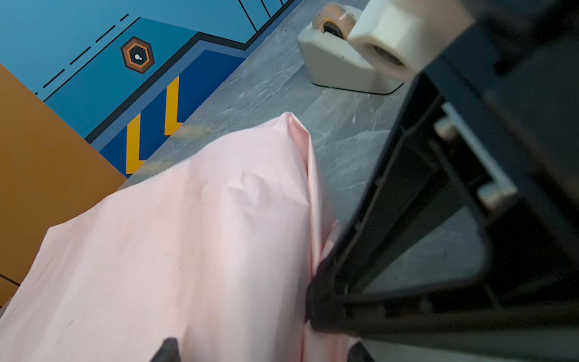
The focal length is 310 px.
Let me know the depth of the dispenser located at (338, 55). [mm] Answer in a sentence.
Relative to the camera, the dispenser located at (338, 55) sits at a depth of 280 mm.
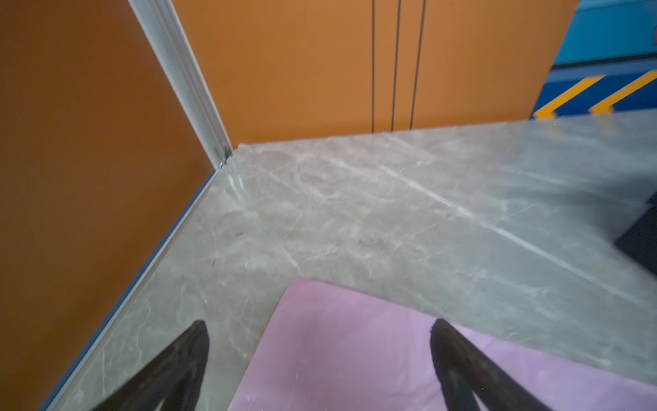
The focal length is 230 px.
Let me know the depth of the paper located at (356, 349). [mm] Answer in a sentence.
Relative to the camera, the paper located at (356, 349) sits at a depth of 198 mm.
